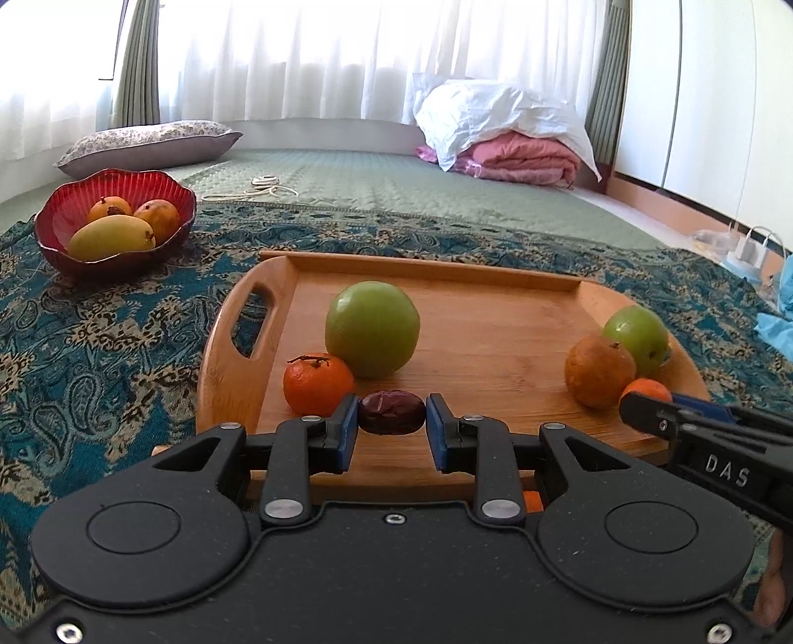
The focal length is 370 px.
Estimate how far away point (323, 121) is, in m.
1.442
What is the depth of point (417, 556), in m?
0.049
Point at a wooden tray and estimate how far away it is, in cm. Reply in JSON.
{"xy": [499, 332], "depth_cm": 29.9}
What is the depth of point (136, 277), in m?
0.318
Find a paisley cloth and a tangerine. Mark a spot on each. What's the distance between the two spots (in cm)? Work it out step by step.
Paisley cloth: pixel (100, 365), depth ≈ 20.3 cm
Tangerine: pixel (317, 381), depth ≈ 18.6 cm
Offset in the image plane ≈ 17.3 cm
Depth offset = 20.3 - 18.6 = 1.7 cm
Total distance = √(offset in the image plane² + depth offset²) = √(17.3² + 1.7²) = 17.4 cm
